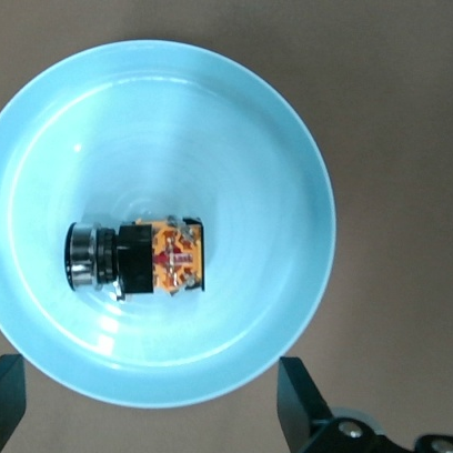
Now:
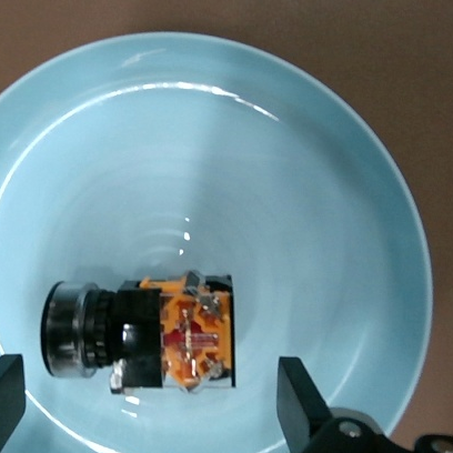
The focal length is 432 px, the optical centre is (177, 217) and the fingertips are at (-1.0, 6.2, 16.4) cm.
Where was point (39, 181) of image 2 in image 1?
[54, 149]
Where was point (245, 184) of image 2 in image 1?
[210, 151]
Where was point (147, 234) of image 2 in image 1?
[137, 187]
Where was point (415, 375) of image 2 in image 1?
[323, 286]
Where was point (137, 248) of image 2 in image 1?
[130, 197]
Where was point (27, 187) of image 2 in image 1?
[45, 153]
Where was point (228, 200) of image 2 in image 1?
[197, 162]
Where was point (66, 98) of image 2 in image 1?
[76, 87]
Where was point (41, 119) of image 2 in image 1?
[56, 102]
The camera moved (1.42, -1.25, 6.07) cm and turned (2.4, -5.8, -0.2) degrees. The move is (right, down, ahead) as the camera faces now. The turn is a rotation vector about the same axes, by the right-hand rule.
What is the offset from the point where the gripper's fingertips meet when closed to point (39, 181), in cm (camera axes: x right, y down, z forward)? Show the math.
Same point in image 1: (54, 149)
Lens distortion: small
With the camera's turn undone = (54, 149) rotated by (-2.4, 5.8, 0.2) degrees = (101, 168)
Shift in x = 101 - 39 = 62 px
Pixels from centre = 101 - 177 = -76 px
Depth = (focal length * move right - pixels from centre * move ahead) / shift = (432 * 1.42 - (-76) * 6.07) / 62 = (613.44 - (-461.32)) / 62 = 1074.76 / 62 = 17.3 cm
Right of the camera = (x - centre x) * depth / focal length = (39 - 177) * 17.3 / 432 = -5.5 cm
Down from the camera = (y - centre y) * depth / focal length = (181 - 217) * 17.3 / 432 = -1.4 cm
From the fingertips = (right, down, depth) - fingertips = (-5.5, -1.4, 17.3) - (-1.0, 6.2, 16.4) = (-4.5, -7.6, 0.9) cm
Between the fingers? no
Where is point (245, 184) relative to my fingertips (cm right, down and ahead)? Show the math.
Same point in image 1: (210, 151)
Lens distortion: small
With the camera's turn undone = (210, 151) rotated by (-2.4, 5.8, 0.2) degrees = (254, 169)
Shift in y = 169 - 184 = -15 px
Pixels from centre = 169 - 217 = -48 px
Depth = (focal length * move down - pixels from centre * move ahead) / shift = (432 * (-1.25) - (-48) * 6.07) / (-15) = (-540 - (-291.36)) / (-15) = -248.64 / (-15) = 16.6 cm
Right of the camera = (x - centre x) * depth / focal length = (245 - 177) * 16.6 / 432 = 2.6 cm
Down from the camera = (y - centre y) * depth / focal length = (184 - 217) * 16.6 / 432 = -1.3 cm
From the fingertips = (right, down, depth) - fingertips = (2.6, -1.3, 16.6) - (-1.0, 6.2, 16.4) = (3.6, -7.5, 0.2) cm
Between the fingers? no
